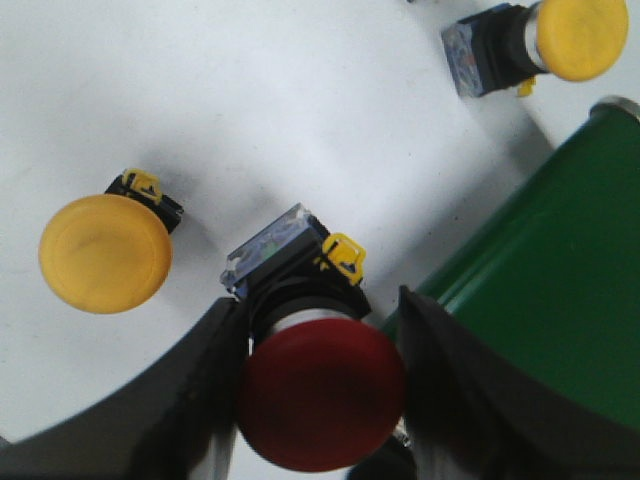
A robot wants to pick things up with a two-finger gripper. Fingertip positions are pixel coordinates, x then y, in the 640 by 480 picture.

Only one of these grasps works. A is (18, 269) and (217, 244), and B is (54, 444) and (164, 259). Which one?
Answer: A

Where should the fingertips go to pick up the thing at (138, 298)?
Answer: [[41, 188], [192, 281]]

